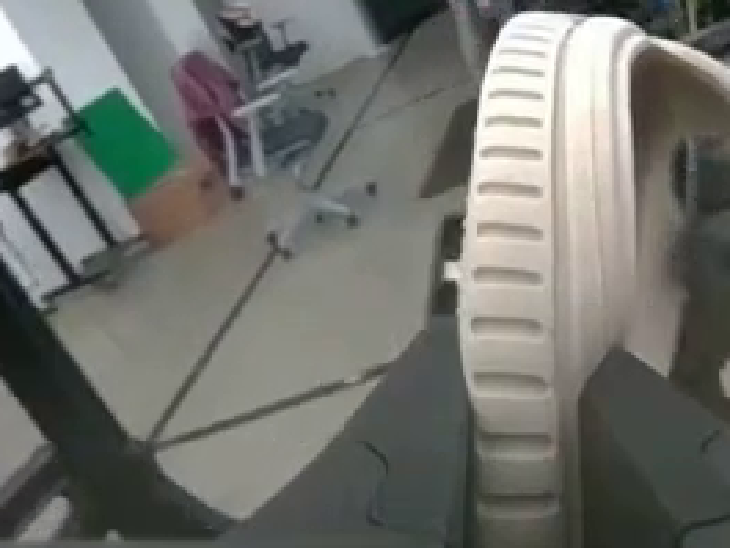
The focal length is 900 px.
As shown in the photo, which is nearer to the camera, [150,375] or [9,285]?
[9,285]

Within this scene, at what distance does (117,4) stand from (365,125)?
174.1 cm

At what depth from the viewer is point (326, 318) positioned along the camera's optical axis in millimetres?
3702

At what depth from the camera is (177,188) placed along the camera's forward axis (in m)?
5.794

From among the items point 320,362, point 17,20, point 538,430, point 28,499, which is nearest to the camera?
point 538,430

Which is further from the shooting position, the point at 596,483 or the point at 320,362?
the point at 320,362

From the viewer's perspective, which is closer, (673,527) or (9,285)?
(673,527)

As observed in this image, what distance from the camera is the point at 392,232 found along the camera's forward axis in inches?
164.34

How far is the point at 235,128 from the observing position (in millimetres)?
4508

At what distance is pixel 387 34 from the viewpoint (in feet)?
19.208

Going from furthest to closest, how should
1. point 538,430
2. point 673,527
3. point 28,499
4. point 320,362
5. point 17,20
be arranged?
point 17,20, point 320,362, point 28,499, point 538,430, point 673,527

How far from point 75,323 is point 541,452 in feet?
18.705

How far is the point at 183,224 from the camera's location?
5858 mm

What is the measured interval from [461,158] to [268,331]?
1442 mm

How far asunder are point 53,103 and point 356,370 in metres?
3.256

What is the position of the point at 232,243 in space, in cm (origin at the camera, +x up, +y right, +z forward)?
(18.8, -76.9, 533.1)

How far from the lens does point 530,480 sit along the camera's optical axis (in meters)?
0.086

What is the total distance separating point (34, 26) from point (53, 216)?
1184 mm

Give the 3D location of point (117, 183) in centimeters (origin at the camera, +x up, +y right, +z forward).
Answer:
(58.9, -157.0, 578.1)

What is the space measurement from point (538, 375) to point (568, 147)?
0.028 metres

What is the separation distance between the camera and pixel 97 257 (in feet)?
19.444

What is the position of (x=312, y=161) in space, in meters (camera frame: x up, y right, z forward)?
(0.685, -0.309, 5.381)

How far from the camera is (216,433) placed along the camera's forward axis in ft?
11.146
